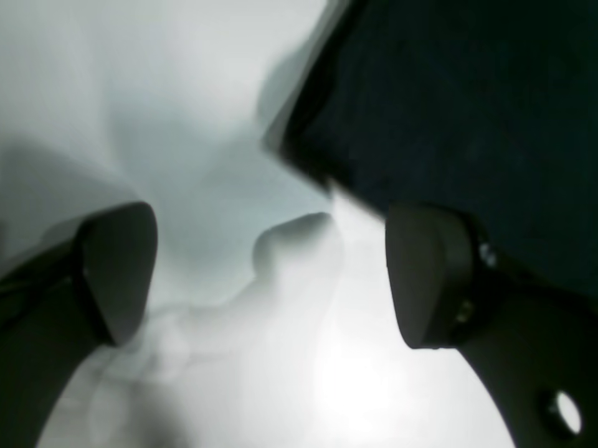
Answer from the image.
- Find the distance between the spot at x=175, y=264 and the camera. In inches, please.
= 5.2
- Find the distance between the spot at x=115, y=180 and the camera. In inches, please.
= 4.9
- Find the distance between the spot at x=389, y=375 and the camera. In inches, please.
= 6.5
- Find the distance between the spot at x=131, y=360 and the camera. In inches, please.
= 5.0
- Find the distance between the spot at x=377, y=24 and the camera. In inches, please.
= 6.2
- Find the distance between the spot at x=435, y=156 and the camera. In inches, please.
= 6.6
